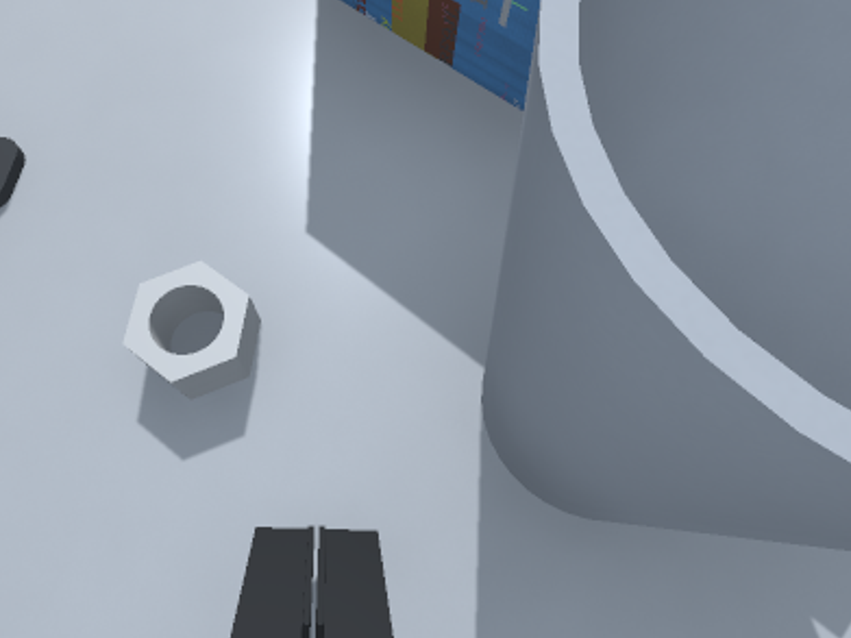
[request] Relative to my fingertips, how far to the side is the nut?
[reply] The side-to-side move that centers the gripper on the nut is 1.3 in left.
[request] In the wrist view, how should the gripper be shifted to sit in line with the cup?
[reply] In the plane perpendicular to the gripper's axis, the tool must move to align with the cup by 3.0 in right and 2.6 in up.
[request] Give me the depth of the cup.
[reply] In camera coordinates, the cup has a depth of 3.8 in.
[request] How should I move — left/right, up/down — so the gripper aims at the spot at (358, 55)?
[reply] The lateral and vertical move bringing the gripper in line with the spot at (358, 55) is 0.5 in right and 4.3 in up.
